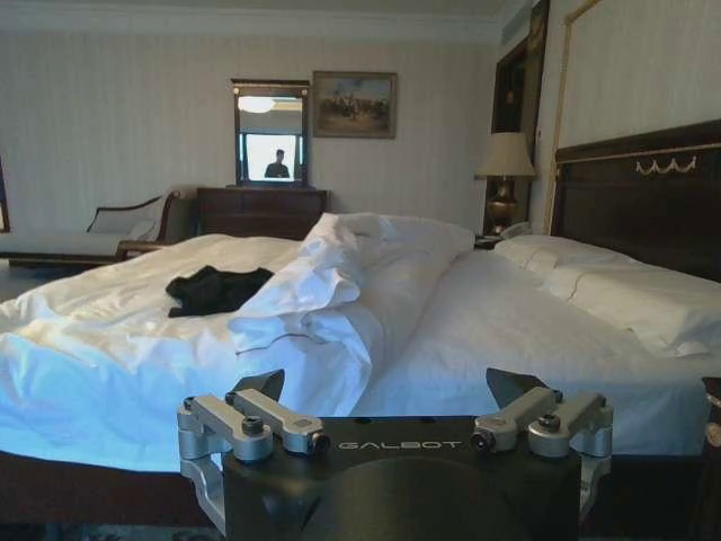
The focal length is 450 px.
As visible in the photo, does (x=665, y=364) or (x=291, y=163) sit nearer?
(x=665, y=364)

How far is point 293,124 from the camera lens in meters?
4.219

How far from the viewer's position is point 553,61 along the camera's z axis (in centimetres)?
287.6

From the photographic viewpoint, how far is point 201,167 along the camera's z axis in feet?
14.188

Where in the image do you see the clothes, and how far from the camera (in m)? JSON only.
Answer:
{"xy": [215, 289], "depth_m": 1.178}

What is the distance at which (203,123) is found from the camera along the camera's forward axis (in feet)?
13.907

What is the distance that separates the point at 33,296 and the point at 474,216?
3869mm

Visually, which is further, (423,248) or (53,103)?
(53,103)

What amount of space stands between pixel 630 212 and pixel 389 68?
290.6cm

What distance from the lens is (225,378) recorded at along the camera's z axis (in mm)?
871

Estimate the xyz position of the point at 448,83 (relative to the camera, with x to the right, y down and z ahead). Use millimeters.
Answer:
(816, -1811, 4170)

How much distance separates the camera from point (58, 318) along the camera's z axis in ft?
3.550

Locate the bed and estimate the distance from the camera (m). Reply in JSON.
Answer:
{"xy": [507, 317], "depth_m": 1.296}

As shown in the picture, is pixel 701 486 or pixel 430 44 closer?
pixel 701 486

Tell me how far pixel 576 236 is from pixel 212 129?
11.154 feet

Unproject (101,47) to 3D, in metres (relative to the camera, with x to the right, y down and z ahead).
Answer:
(-2.421, -2.122, 4.094)

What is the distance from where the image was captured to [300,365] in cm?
79.6

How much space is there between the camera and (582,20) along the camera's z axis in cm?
250.5

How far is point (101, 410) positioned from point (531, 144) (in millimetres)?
3137
